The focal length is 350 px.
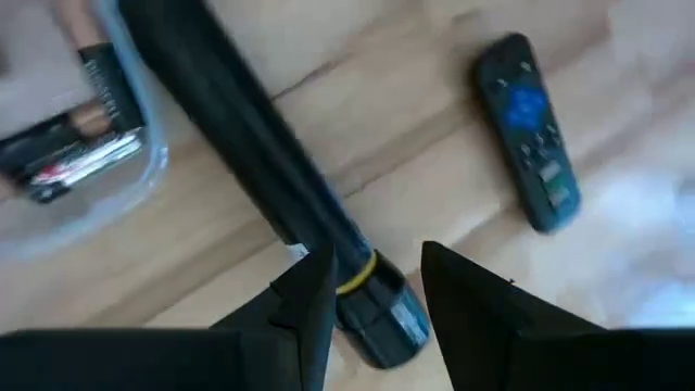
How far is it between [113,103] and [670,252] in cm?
45.3

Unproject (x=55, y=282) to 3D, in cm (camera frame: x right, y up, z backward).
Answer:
(-14.1, -4.1, -16.6)

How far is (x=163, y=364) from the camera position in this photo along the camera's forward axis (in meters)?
0.035

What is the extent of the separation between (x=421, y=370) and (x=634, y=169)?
0.239 metres

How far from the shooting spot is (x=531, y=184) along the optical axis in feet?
0.761

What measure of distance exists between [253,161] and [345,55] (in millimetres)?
80

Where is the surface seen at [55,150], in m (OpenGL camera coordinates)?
(-0.122, 0.020, -0.144)

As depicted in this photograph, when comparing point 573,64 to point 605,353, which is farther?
point 573,64

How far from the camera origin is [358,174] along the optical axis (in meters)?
0.213

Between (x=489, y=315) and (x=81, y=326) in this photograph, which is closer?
(x=489, y=315)

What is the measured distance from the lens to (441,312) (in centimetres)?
8.9

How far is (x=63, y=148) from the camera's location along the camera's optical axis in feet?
0.474

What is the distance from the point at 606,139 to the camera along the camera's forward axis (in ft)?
0.872

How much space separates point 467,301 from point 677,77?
329 mm

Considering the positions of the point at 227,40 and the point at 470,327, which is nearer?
the point at 470,327

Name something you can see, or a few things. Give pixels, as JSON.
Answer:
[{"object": "clear plastic container", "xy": [80, 163]}]

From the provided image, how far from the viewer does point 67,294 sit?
0.169 m

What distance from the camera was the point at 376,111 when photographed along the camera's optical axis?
0.207 meters
